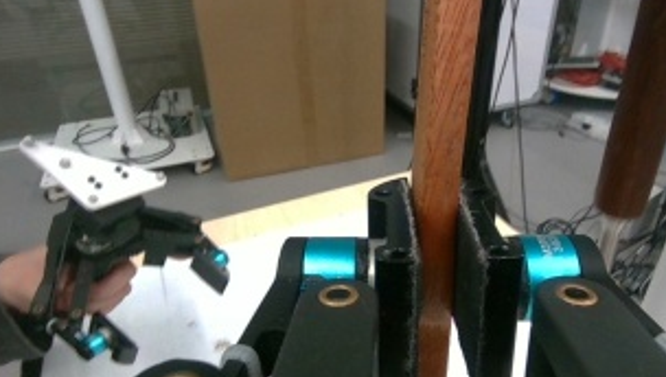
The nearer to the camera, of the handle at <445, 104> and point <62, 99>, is the handle at <445, 104>.
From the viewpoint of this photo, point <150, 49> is 252 cm away.
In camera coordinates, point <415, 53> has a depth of 231 cm.
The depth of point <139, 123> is 247 cm.
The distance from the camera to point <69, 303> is 36 cm.
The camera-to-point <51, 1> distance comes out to 234 cm.
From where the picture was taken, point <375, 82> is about 213 cm away.
